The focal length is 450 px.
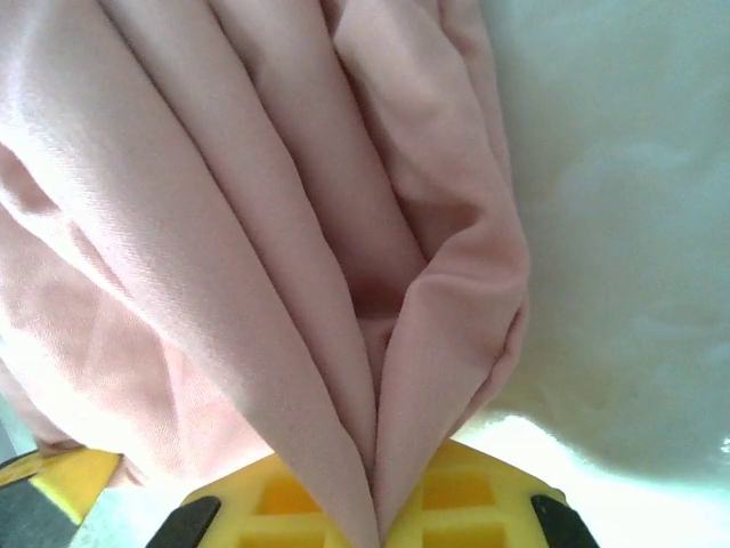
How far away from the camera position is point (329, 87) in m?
0.08

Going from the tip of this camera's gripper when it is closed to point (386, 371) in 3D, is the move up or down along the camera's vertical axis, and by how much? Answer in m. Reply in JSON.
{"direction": "up", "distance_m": 0.019}

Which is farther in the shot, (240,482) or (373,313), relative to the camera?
(373,313)

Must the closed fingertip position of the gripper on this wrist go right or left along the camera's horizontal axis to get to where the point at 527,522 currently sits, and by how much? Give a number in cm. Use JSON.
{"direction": "right", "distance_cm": 2.0}

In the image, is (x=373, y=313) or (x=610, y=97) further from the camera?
(x=373, y=313)

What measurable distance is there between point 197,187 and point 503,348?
58 millimetres

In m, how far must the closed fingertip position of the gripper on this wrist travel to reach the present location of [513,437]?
0.03

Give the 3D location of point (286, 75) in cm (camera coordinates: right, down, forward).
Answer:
(-1.3, -3.5, 7.7)

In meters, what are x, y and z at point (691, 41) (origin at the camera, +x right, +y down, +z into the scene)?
(0.044, -0.032, 0.060)

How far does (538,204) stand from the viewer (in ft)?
0.26

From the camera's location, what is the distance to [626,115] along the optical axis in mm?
67

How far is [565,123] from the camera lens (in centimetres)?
7.3

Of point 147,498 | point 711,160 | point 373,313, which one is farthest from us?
point 147,498

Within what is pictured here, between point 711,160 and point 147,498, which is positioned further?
point 147,498

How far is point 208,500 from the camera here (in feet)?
0.20

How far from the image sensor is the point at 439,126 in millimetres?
73

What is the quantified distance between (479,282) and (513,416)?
36 mm

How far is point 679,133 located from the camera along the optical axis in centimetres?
6.4

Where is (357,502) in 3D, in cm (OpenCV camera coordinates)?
(-0.1, 3.1, 6.2)

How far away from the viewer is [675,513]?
0.08 meters

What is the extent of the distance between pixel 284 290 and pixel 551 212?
4.8 centimetres

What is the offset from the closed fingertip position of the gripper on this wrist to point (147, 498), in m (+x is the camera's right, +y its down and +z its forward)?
(-0.139, 0.104, 0.189)

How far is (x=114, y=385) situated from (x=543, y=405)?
0.13 meters

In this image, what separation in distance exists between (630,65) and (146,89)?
0.07 metres

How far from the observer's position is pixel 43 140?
0.06m

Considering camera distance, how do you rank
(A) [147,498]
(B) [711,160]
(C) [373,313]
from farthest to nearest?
(A) [147,498], (C) [373,313], (B) [711,160]

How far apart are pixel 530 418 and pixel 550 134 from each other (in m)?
0.06
